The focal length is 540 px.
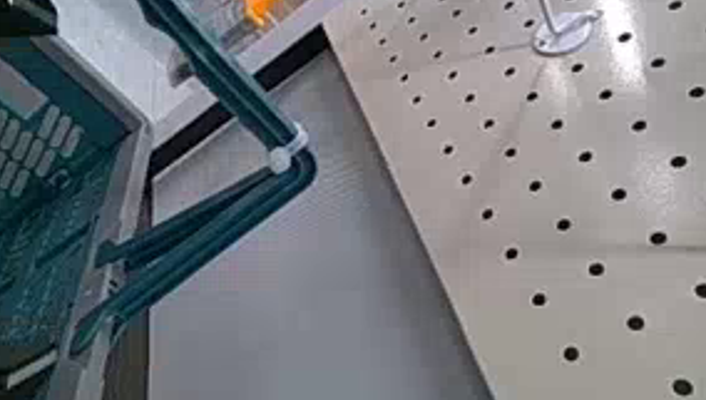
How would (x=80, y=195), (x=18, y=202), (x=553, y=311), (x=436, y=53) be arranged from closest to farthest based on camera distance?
(x=553, y=311) → (x=80, y=195) → (x=18, y=202) → (x=436, y=53)

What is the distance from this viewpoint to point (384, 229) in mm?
377

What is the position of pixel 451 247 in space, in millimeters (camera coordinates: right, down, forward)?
(53, 26, 305)

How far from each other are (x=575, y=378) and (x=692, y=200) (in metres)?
0.10

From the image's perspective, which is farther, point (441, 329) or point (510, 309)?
point (441, 329)

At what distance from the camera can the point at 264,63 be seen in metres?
0.54

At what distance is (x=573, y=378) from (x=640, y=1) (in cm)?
22.3

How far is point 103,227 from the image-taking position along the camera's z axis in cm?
26.3

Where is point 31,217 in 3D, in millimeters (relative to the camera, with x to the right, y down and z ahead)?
(-219, 12, 346)

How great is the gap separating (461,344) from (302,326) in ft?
0.38

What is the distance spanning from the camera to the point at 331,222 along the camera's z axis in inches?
16.05

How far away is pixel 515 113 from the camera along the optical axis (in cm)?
33.1

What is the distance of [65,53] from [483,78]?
26.1 cm

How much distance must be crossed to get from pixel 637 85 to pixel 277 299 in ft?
0.87

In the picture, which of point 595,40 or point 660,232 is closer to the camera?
point 660,232

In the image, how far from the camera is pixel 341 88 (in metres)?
0.49

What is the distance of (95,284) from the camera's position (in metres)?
0.23

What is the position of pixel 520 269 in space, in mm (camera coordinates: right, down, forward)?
(82, 35, 277)

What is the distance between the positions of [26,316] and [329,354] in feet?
0.59

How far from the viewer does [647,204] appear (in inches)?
10.30

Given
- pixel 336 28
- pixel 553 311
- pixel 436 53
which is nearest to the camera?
pixel 553 311

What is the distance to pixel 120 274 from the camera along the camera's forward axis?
0.24 meters

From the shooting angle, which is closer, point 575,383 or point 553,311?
point 575,383
